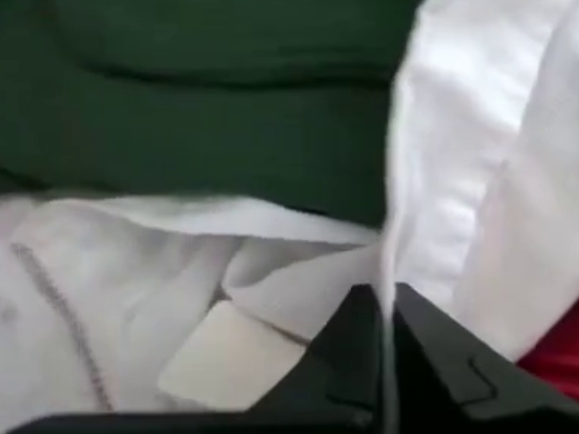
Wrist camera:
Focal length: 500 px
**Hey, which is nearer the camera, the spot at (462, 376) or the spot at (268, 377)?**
The spot at (462, 376).

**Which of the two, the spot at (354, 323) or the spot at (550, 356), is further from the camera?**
The spot at (550, 356).

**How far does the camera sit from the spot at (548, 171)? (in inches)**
Approx. 5.1 inches.

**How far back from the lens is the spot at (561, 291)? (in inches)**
Approx. 4.9 inches.

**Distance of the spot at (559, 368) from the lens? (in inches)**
Approx. 5.1 inches.

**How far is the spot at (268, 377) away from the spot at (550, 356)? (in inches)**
Approx. 3.2 inches.

